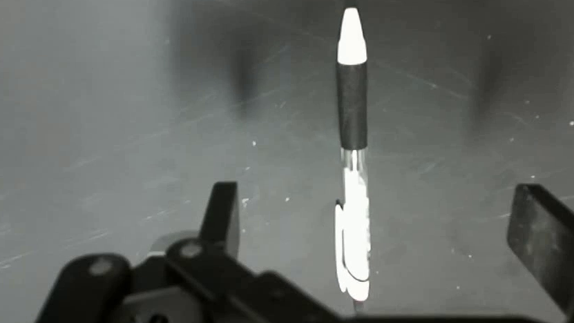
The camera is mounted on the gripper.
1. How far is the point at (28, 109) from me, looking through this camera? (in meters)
0.200 m
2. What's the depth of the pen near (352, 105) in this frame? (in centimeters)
19.7 cm
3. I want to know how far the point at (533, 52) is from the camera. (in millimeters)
193 mm
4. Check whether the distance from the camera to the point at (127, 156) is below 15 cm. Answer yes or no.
no
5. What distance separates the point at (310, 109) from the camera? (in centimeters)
20.2 cm
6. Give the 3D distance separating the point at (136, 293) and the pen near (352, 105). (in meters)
0.115 m
